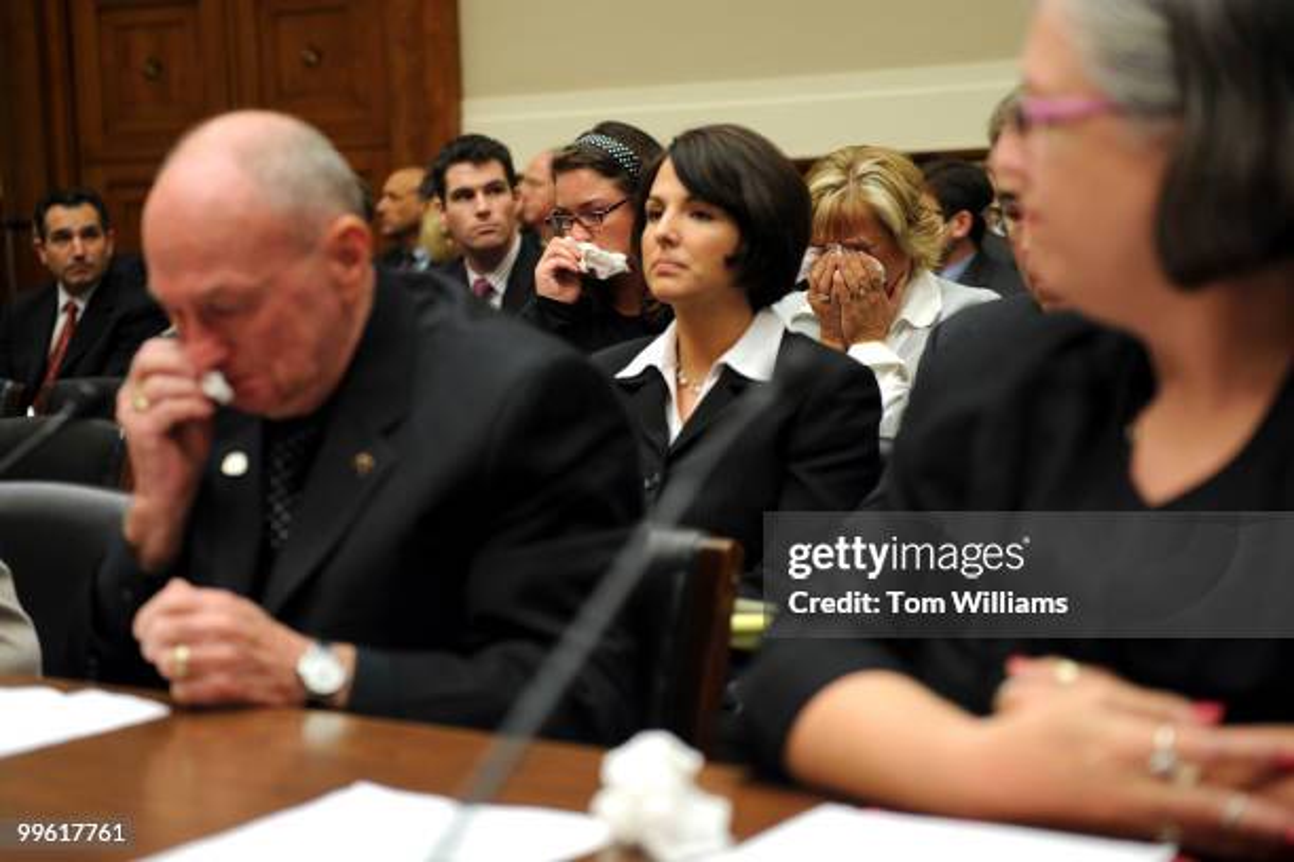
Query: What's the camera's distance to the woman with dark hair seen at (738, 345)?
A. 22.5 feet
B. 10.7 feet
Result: B
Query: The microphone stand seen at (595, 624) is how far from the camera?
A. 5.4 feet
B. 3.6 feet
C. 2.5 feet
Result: A
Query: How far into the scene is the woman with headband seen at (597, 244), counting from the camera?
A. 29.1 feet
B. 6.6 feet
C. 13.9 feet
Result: C
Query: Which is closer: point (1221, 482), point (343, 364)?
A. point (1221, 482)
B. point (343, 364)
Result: A
